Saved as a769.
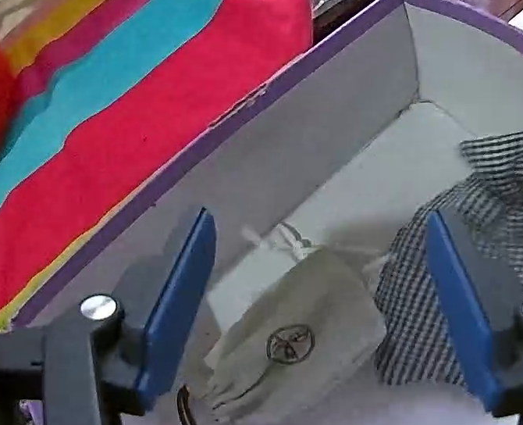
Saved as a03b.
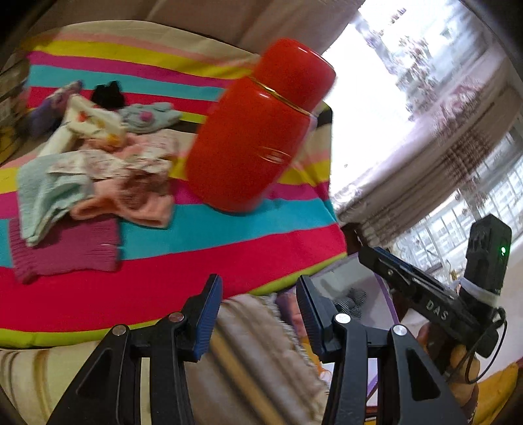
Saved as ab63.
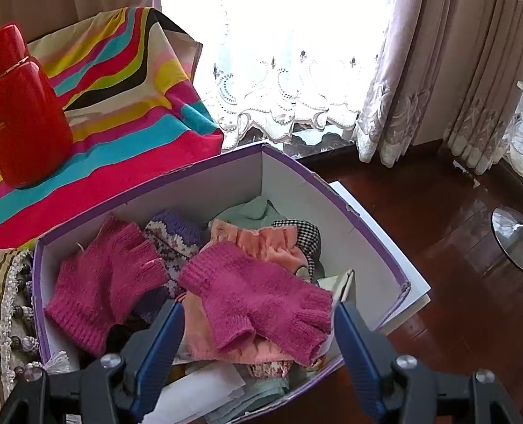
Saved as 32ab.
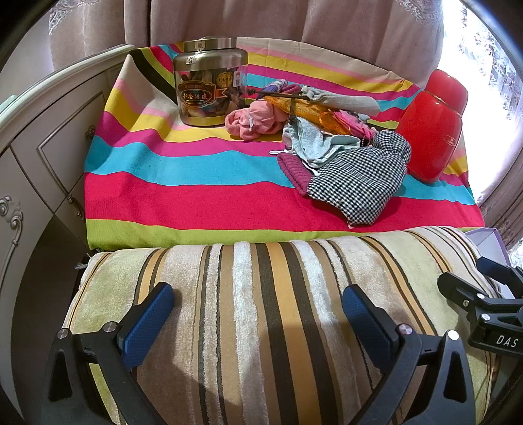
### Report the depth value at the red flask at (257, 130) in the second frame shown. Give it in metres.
Approx. 0.184 meters.

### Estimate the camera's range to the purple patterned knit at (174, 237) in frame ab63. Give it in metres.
Approx. 0.319 meters.

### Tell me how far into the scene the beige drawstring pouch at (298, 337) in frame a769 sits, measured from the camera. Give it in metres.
Approx. 0.286 meters.

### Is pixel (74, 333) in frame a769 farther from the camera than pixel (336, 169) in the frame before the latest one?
No.

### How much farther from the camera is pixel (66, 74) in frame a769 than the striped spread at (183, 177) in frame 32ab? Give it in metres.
0.077 meters.

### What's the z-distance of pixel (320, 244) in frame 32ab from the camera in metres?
Approx. 0.136 meters.

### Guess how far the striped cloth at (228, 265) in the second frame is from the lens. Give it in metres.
Approx. 0.237 meters.

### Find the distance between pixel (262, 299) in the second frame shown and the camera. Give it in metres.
Approx. 0.227 meters.

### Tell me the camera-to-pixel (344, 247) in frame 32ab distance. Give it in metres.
Approx. 0.133 meters.

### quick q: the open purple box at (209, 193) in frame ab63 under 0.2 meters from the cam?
No.

